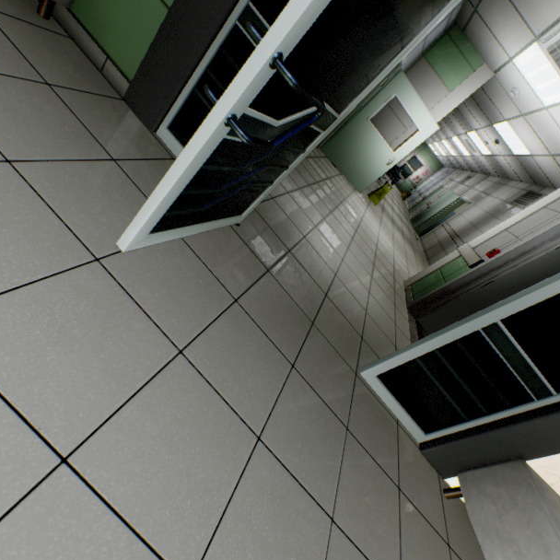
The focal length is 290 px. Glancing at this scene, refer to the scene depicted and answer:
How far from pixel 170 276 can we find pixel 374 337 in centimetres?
208

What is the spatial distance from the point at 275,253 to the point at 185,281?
0.98 m

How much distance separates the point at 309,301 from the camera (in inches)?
89.7

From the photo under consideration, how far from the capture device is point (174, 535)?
878 mm

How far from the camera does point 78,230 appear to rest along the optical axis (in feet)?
3.96

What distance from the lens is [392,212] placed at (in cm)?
1054

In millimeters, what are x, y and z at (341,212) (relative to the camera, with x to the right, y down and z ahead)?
(988, -1092, 4738)

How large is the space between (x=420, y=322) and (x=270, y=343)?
3.41m

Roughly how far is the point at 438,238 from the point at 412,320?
6712 millimetres

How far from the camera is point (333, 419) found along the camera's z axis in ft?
5.59

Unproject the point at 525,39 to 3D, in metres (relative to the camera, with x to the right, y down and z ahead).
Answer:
(3.53, -3.46, 4.18)

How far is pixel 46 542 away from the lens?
70cm

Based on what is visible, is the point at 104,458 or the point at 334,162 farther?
the point at 334,162

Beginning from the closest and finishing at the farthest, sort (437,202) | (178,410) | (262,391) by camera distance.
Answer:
(178,410) → (262,391) → (437,202)

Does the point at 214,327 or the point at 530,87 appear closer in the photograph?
the point at 214,327

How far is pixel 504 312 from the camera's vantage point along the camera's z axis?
1733 mm

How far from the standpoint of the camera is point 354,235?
450 cm

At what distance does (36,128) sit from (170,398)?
135cm

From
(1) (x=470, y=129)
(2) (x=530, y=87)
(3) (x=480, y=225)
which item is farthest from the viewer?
(1) (x=470, y=129)

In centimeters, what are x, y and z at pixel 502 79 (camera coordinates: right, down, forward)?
(422, -380, 552)

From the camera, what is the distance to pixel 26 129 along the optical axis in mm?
1298

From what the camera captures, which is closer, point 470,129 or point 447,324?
point 447,324

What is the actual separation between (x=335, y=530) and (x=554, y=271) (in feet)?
13.0
